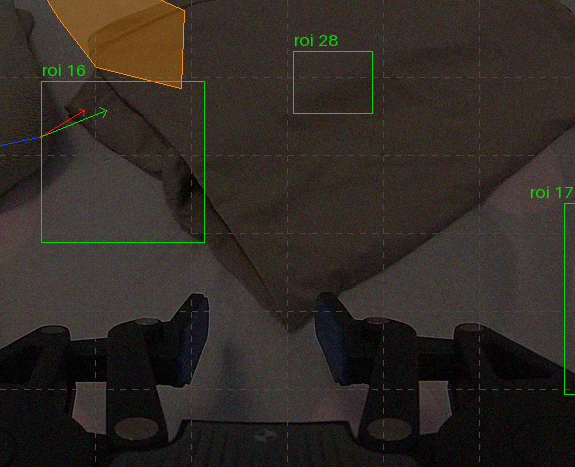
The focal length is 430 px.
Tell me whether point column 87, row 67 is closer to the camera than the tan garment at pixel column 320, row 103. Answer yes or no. No.
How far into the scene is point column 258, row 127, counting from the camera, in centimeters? 25.3
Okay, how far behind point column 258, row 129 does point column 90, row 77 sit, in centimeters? 4.3
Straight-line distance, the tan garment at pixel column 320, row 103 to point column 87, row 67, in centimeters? 20.8
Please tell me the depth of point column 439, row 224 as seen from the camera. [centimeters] 23.6
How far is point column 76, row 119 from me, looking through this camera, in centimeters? 28.8
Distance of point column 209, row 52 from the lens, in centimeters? 29.7
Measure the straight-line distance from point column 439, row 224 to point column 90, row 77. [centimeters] 27.5
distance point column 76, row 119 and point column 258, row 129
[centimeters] 14.8
